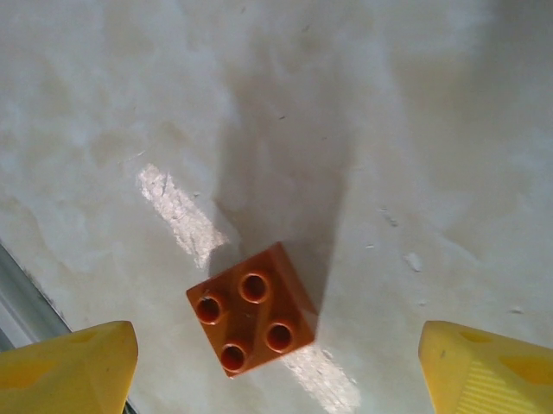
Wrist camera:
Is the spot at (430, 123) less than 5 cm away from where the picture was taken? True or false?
false

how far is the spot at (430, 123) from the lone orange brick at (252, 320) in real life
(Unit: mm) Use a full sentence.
The distance of the lone orange brick at (252, 320) from the spot at (430, 123) is about 85 mm.

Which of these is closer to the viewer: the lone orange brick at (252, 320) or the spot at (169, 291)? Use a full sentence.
In this photo, of the lone orange brick at (252, 320) and the spot at (169, 291), the one closer to the camera is the lone orange brick at (252, 320).

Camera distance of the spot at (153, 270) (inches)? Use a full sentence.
In camera coordinates, the spot at (153, 270) has a depth of 5.2 in.

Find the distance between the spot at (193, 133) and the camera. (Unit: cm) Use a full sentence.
The estimated depth of the spot at (193, 133) from the camera is 12.6 cm.

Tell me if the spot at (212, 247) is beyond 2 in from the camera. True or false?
true

